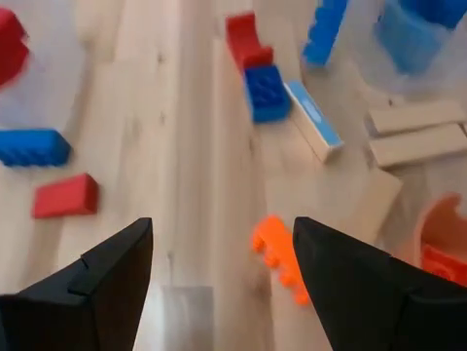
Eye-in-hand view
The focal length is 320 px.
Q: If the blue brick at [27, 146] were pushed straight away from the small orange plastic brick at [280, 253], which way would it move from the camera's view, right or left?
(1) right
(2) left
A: 2
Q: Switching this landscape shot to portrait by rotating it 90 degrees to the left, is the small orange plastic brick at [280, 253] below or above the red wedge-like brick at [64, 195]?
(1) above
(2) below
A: 1
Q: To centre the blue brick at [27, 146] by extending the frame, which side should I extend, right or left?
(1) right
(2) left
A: 2
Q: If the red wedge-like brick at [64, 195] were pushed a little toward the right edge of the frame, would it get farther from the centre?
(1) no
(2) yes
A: 1
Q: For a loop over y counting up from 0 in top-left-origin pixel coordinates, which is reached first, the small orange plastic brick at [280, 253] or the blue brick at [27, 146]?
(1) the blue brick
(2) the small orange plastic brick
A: 1
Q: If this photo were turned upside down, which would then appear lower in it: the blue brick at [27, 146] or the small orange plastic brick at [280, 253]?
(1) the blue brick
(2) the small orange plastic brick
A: 1
